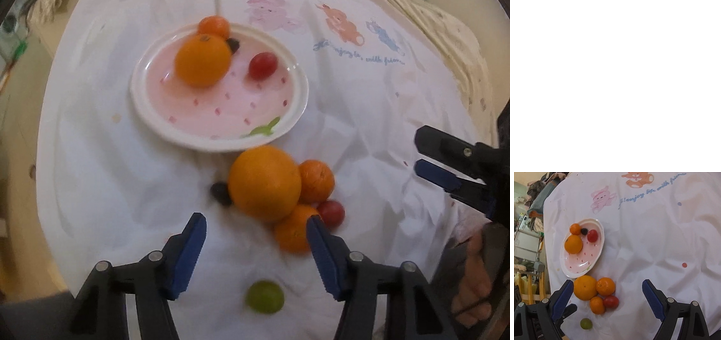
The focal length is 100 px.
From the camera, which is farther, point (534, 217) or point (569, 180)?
point (569, 180)

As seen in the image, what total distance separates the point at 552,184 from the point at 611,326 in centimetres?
103.3

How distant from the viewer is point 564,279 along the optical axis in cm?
28.3

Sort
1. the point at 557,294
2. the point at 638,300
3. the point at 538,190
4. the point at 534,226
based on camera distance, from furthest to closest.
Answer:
the point at 534,226
the point at 538,190
the point at 638,300
the point at 557,294

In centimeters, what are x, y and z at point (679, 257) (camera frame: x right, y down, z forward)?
(11.7, 0.3, 15.3)

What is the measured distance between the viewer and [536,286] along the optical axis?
127.1 centimetres

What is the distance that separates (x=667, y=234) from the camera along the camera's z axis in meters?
0.175

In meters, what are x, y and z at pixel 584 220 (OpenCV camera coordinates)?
(-0.109, -0.123, 0.299)

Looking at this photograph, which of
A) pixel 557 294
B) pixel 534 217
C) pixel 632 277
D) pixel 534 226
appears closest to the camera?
pixel 557 294

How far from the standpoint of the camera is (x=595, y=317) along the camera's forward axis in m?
0.201

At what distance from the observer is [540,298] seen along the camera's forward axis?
1.050 metres

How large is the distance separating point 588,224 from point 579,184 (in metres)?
0.379

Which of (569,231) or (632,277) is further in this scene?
(569,231)

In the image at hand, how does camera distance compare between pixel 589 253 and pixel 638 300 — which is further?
pixel 589 253

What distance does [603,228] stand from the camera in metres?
0.247

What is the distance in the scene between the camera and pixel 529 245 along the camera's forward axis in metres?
1.695

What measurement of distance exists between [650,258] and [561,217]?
464mm

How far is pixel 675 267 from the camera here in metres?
0.153

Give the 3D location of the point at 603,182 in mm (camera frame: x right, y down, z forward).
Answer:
(-56, -333, 340)

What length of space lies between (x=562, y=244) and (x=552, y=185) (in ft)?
2.315

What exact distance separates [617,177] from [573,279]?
42.0 cm

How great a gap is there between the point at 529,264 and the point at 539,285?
918 millimetres

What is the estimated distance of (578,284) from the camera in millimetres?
205
